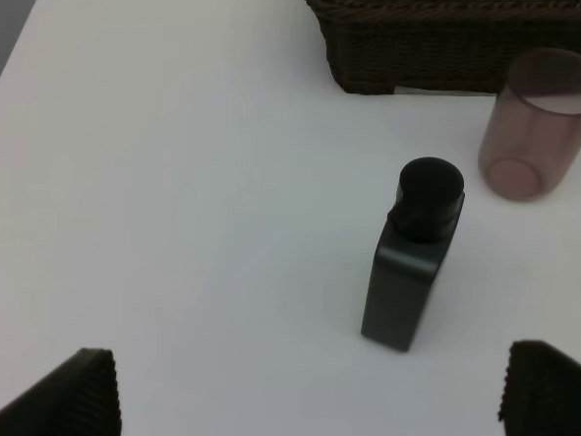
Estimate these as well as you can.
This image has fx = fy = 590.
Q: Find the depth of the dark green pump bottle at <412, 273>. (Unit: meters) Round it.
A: 0.30 meters.
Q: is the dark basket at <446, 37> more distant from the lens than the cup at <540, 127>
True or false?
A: True.
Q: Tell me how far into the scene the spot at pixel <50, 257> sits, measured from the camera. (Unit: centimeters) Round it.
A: 42 centimeters.
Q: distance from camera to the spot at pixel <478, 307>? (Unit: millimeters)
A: 398 millimeters.
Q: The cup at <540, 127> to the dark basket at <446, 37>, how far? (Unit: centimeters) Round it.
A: 11 centimeters.
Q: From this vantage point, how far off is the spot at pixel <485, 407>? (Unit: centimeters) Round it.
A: 36 centimeters.
